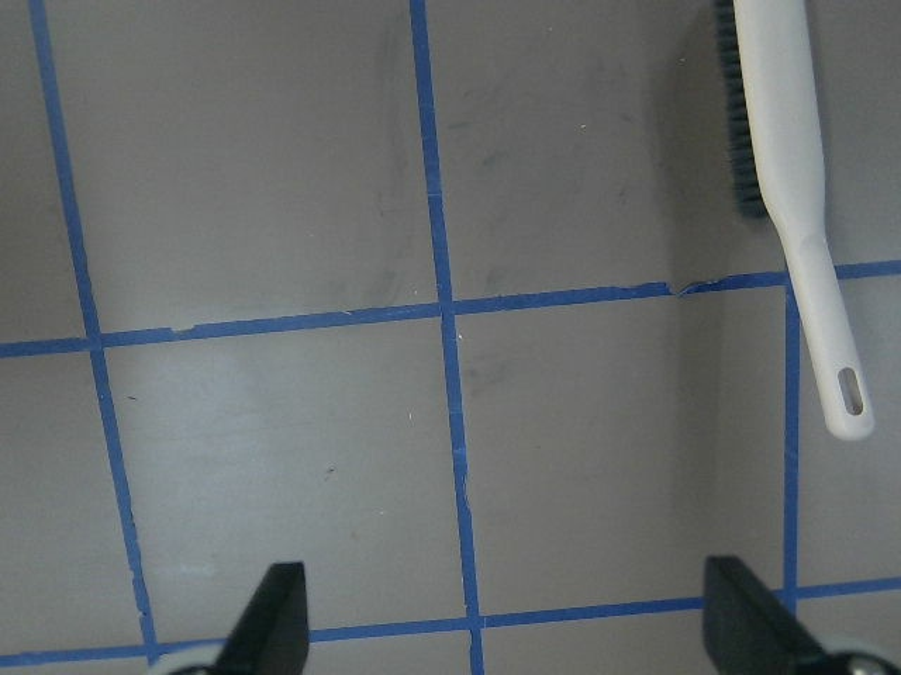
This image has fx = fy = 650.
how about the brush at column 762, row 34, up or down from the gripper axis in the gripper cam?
For the fingers to point right at the brush at column 762, row 34, the wrist-cam view says move up.

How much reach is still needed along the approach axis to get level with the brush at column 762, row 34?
The brush at column 762, row 34 lies ahead of the gripper tips, along the gripper axis, by 0.234 meters.

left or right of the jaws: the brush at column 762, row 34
To grasp the brush at column 762, row 34, the jaws have to slide right.

